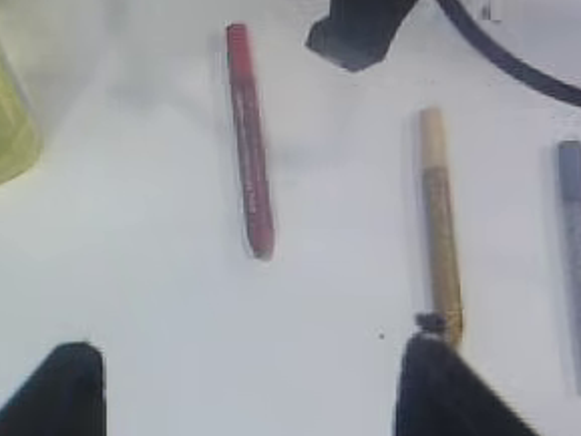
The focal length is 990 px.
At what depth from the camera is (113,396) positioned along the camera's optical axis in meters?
0.48

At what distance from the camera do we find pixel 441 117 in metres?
0.53

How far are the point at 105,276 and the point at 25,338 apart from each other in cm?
4.9

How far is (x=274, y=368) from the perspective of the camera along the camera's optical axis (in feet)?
1.61

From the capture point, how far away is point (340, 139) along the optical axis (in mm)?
526

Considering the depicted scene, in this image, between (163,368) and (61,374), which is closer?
(61,374)

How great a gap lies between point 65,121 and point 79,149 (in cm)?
1.8

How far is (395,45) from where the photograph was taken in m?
0.54

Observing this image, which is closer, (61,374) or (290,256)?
(61,374)

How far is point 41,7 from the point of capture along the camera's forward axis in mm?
534

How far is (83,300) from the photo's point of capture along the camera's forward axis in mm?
493

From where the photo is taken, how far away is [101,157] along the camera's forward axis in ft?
1.69

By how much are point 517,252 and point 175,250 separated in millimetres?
175

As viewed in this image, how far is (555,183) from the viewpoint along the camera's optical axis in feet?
1.73

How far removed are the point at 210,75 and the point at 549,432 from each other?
0.25 meters

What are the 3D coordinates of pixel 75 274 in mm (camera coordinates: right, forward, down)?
(-109, 497, 28)

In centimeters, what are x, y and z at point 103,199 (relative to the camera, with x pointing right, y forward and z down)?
(-9.7, 50.8, -0.9)

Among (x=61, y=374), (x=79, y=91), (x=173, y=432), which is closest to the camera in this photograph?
(x=61, y=374)

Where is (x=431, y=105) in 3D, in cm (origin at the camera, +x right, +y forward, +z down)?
(7.6, 53.5, -6.1)

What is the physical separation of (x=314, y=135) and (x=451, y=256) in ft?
0.31

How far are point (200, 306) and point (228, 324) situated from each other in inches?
0.66

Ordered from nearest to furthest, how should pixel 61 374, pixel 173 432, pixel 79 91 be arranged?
pixel 61 374
pixel 173 432
pixel 79 91

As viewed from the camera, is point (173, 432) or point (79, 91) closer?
point (173, 432)
